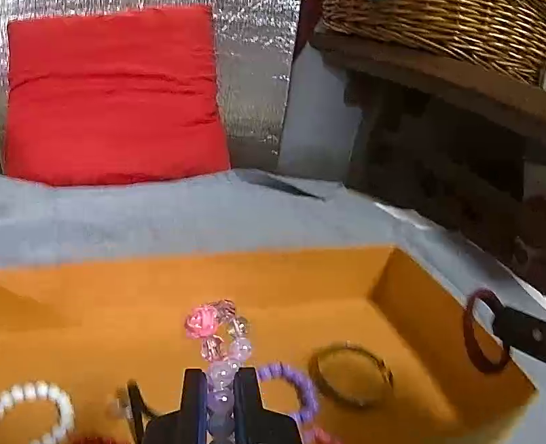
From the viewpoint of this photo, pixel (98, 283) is 29.0 cm away.
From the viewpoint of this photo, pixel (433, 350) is 32.7 cm away.
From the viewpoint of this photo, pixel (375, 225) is 55.1 cm away.
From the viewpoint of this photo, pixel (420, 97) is 105.2 cm away.
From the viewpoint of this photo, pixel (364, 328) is 35.8 cm away.
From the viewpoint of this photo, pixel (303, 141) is 105.7 cm away.
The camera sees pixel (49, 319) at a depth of 28.6 cm.
